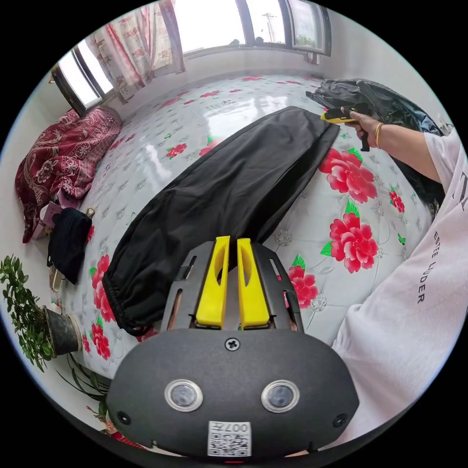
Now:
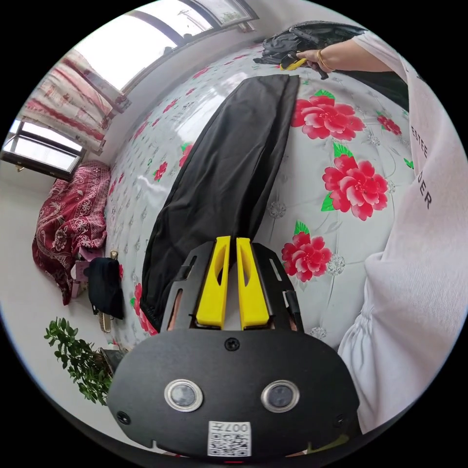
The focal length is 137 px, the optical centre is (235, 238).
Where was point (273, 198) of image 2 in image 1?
[284, 226]
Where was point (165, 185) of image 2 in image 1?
[176, 166]
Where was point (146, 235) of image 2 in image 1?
[135, 208]
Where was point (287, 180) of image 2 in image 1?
[301, 215]
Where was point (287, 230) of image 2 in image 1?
[287, 260]
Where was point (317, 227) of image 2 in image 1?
[312, 266]
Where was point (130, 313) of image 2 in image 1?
[85, 282]
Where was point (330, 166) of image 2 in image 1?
[339, 219]
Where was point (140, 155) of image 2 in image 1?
[159, 125]
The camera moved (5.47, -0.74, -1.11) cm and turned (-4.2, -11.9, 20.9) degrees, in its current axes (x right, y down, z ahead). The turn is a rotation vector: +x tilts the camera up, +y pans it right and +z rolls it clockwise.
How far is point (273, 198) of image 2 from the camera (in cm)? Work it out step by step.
Same point in image 1: (284, 226)
Lens distortion: small
With the camera's turn undone = (284, 226) rotated by (4.2, 11.9, -20.9) degrees = (309, 190)
Shift in x = 309 − 273 = 36 px
Pixels from centre = 309 − 235 = 74 px
Depth = (focal length × move right − pixels from centre × move ahead) / shift = (137 × 5.47 − 74 × (-1.11)) / 36 = (749.39 − (-82.14)) / 36 = 831.53 / 36 = 23.1 cm
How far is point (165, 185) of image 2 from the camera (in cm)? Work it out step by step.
Same point in image 1: (176, 166)
Lens distortion: too large to triangulate
Depth ≈ 39.1 cm
